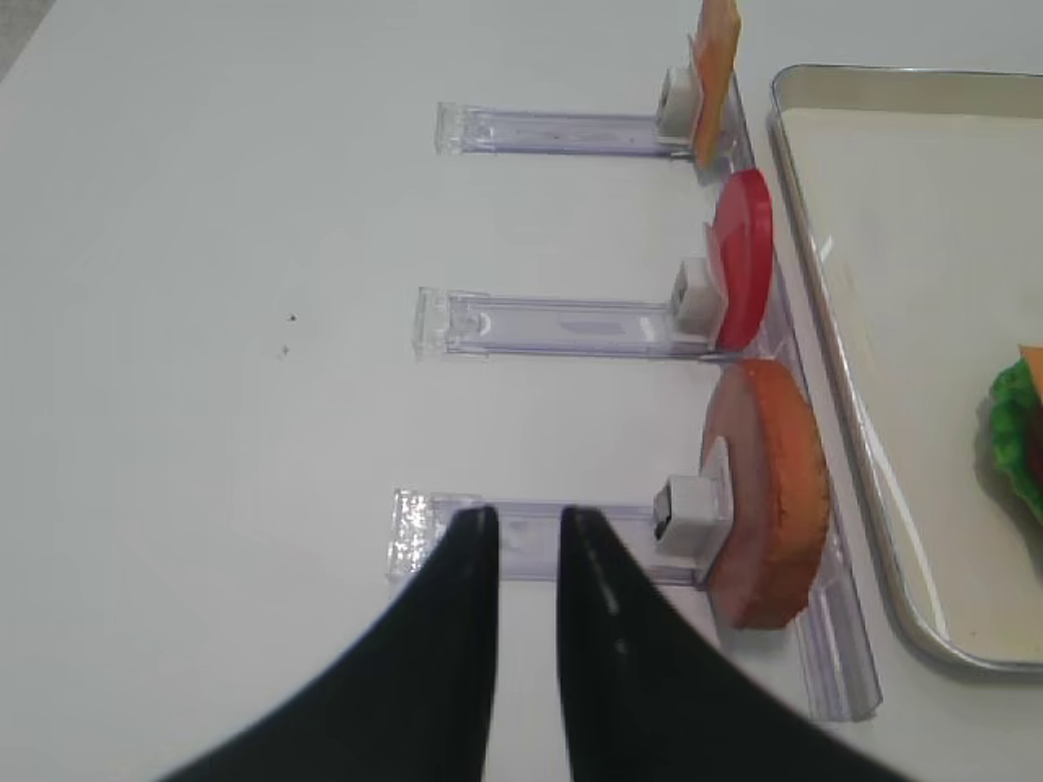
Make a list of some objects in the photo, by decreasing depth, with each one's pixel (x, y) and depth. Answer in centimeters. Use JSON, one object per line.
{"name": "beige tray", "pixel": [916, 209], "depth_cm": 45.8}
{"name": "brown toy bun", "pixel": [763, 574], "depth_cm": 25.3}

